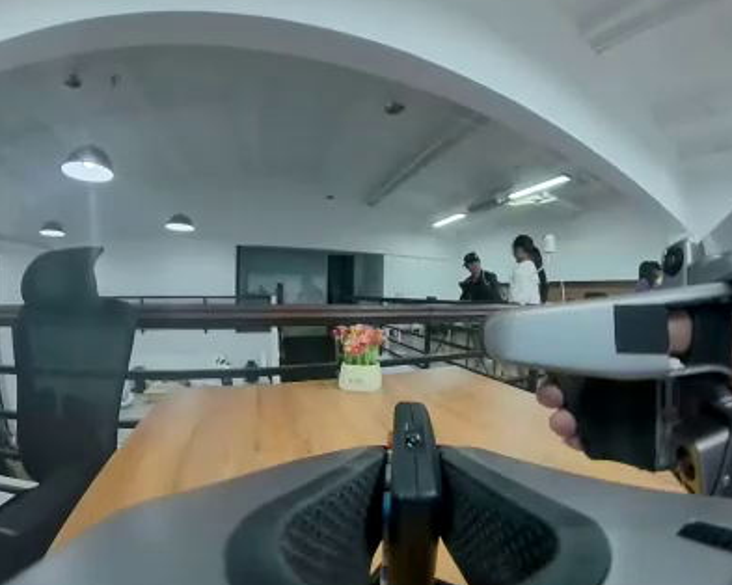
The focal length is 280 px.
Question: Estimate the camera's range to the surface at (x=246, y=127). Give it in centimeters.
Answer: Depth: 403.4 centimeters.

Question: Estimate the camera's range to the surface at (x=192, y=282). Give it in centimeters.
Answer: Depth: 578.5 centimeters.

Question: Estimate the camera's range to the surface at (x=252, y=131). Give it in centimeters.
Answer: Depth: 413.8 centimeters.

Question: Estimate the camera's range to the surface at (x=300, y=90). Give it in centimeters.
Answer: Depth: 328.1 centimeters.

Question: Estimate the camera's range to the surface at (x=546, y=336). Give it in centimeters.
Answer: Depth: 9.5 centimeters.

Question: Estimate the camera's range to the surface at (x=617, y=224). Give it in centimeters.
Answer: Depth: 394.5 centimeters.

